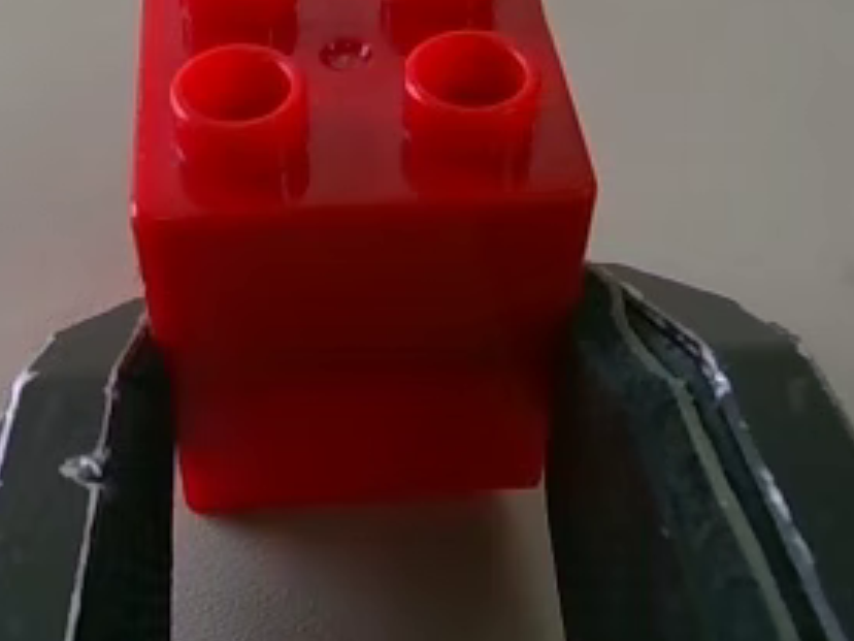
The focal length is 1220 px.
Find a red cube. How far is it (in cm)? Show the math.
Location: (363, 168)
Edge pixels: (133, 223), (596, 189)
Size in pixels = sqrt((596 - 133)^2 + (223 - 189)^2) = 464 px
Actual size: about 3.0 cm
Distance from the camera = focal length * actual size / size in pixels = 1220 * 3.0 / 464 = 7.9 cm
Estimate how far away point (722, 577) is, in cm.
6.0
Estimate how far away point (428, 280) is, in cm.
8.2
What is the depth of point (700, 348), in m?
0.074
